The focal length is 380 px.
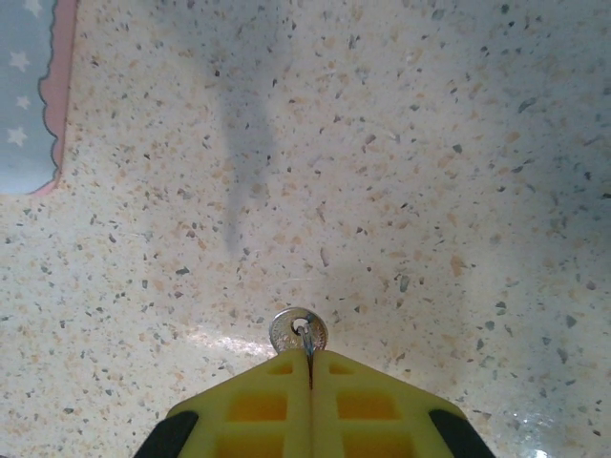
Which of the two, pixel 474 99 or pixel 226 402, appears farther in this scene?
pixel 474 99

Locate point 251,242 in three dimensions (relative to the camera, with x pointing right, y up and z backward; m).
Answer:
(-0.019, -0.003, -0.130)

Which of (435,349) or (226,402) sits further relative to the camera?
(435,349)

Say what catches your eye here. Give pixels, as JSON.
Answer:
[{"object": "key", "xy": [298, 332]}]

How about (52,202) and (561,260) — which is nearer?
(561,260)

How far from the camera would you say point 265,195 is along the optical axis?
0.128 meters

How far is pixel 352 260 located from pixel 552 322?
0.196 ft

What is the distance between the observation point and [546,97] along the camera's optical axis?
0.103m

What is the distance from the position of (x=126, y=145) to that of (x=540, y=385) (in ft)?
0.530

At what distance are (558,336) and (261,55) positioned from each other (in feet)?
0.414

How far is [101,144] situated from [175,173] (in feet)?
0.117

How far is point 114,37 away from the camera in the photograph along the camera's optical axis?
141 millimetres

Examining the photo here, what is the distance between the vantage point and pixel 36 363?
0.162 metres

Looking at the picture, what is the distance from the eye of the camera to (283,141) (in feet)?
0.410

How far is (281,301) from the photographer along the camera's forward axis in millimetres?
128

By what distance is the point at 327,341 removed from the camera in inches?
4.88

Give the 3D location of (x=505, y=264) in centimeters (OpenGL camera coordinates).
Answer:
(5.8, -0.9, -10.8)

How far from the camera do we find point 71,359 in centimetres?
15.6
